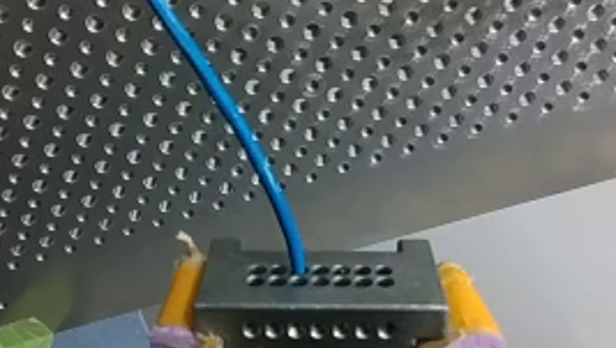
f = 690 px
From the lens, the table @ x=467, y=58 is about three hundred seventy-one millimetres away.
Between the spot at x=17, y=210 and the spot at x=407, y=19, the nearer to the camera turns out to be the spot at x=407, y=19.
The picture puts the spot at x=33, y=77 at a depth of three hundred sixty-three millimetres.
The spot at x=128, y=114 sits three hundred eighty-three millimetres from the camera.
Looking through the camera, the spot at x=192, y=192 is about four hundred seventeen millimetres away.
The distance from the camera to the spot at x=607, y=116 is four hundred millimetres.
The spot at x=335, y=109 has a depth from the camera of three hundred eighty-seven millimetres.
